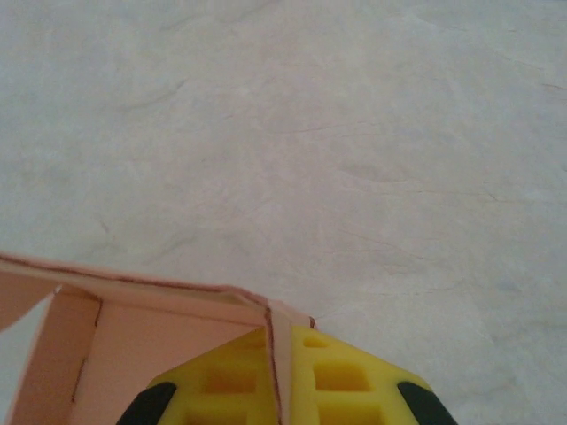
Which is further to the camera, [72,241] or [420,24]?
[420,24]

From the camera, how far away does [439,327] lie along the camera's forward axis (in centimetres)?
21.1

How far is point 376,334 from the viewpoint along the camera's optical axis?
213mm

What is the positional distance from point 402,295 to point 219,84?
0.720ft

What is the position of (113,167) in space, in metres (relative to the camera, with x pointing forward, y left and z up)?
(0.274, 0.131, 0.036)

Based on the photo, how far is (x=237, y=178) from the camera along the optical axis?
26.0cm

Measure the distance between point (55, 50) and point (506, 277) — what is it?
0.420m

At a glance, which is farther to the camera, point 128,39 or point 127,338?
point 128,39

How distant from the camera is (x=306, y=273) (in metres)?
0.231

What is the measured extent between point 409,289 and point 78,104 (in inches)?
12.04

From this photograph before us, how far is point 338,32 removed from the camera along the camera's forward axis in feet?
0.993

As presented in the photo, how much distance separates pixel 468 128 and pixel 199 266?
0.721 ft

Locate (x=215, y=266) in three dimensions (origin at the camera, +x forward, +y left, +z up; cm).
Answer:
(23.8, 4.3, -3.6)

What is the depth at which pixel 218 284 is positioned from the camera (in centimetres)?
23.3

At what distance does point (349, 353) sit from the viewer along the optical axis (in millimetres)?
74

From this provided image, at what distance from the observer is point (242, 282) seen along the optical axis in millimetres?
232

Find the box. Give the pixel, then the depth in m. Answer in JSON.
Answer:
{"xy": [160, 346], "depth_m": 0.220}

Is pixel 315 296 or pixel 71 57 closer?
pixel 315 296
